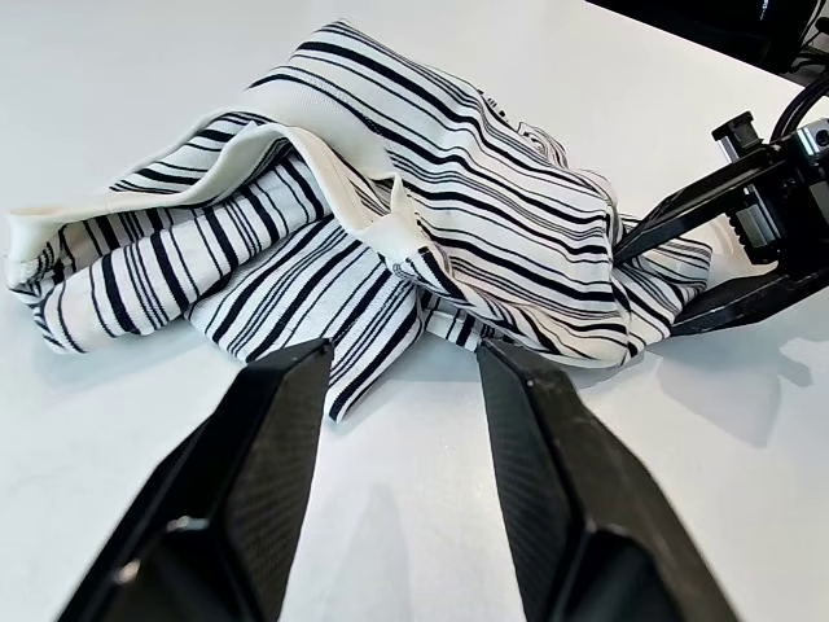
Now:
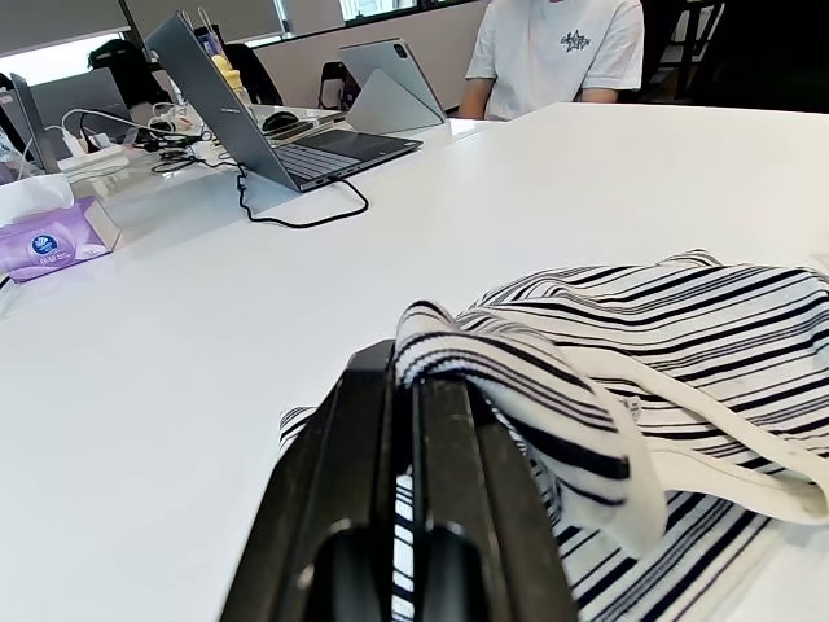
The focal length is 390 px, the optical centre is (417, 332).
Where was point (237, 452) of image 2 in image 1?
out of view
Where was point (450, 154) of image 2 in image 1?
out of view
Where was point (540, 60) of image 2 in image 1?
out of view
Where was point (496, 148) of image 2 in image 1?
out of view
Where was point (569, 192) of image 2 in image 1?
[424, 19]
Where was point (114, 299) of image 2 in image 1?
out of view
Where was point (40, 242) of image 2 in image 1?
out of view
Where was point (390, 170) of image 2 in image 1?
out of view
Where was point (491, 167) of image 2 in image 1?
out of view
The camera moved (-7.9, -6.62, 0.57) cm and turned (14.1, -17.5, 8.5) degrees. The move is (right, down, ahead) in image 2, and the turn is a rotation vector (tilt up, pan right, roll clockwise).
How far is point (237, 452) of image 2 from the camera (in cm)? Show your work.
In image 1: out of view, so can't triangulate
Depth by eye ~ 24.3 cm
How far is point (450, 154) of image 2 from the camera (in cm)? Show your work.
In image 1: out of view, so can't triangulate
Depth by eye ~ 67.6 cm
